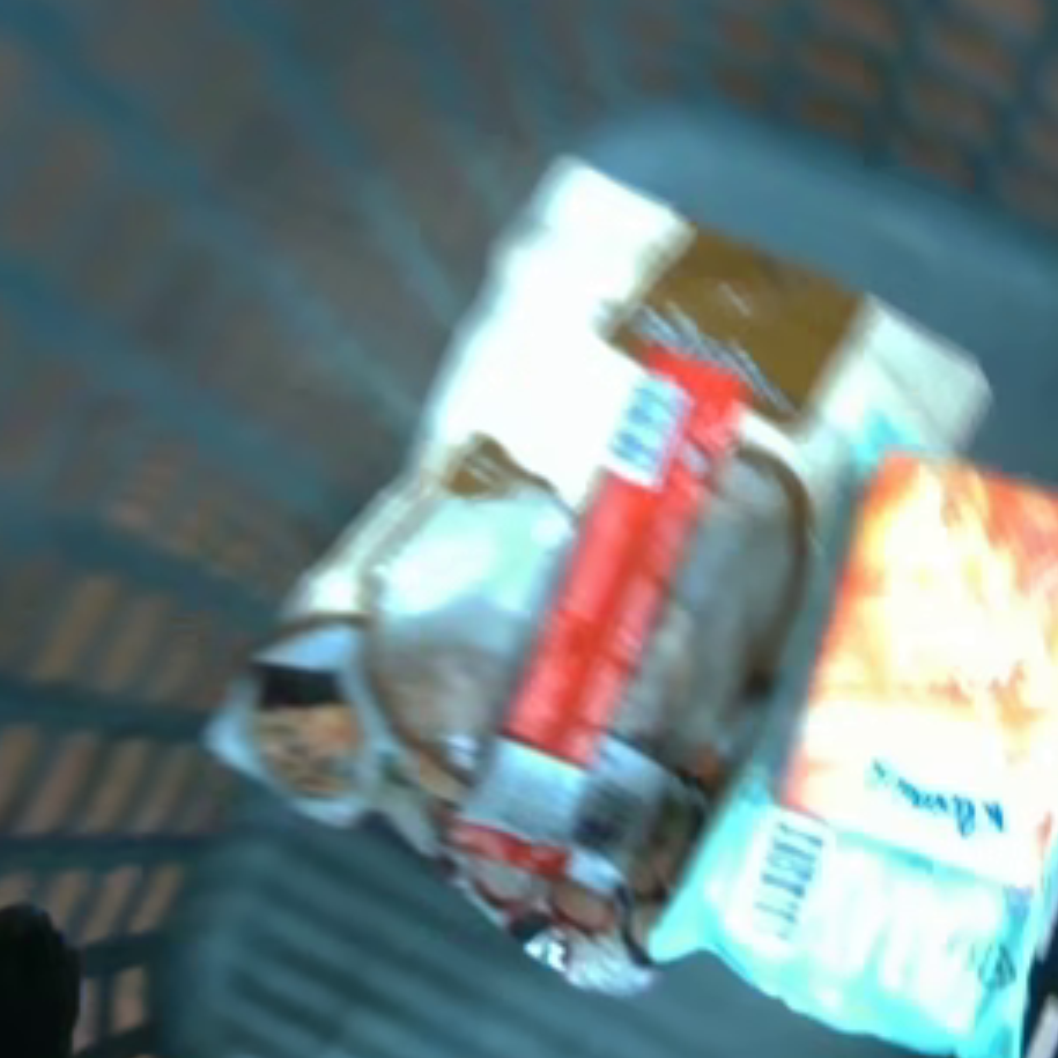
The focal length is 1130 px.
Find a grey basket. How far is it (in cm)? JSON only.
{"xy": [12, 237], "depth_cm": 19.1}
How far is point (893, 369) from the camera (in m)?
0.361
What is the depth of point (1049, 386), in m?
0.363
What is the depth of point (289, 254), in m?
0.264
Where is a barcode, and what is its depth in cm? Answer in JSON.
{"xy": [646, 435], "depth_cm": 33.9}
